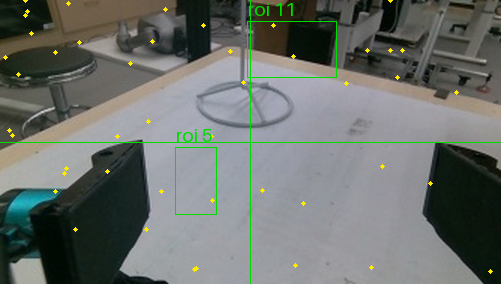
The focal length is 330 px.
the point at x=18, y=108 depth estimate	158.5cm
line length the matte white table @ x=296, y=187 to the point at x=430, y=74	235.3cm
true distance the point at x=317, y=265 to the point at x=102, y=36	300.8cm
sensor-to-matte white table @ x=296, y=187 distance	32.7cm
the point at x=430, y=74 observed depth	226.6cm
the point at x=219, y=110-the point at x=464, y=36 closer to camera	The point at x=219, y=110
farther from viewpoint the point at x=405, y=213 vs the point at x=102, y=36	The point at x=102, y=36
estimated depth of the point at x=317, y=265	25.2cm
